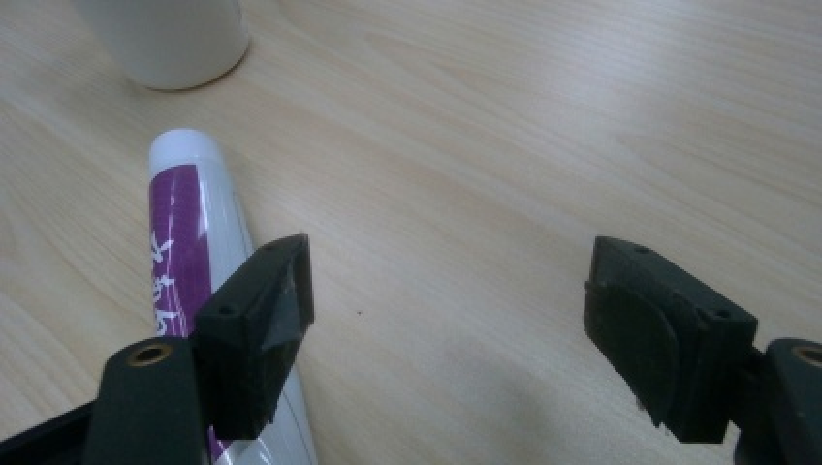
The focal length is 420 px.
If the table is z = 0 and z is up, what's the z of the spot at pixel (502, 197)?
0.00 m
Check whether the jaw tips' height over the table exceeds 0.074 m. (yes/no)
no
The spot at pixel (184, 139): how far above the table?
0.03 m
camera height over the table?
0.14 m
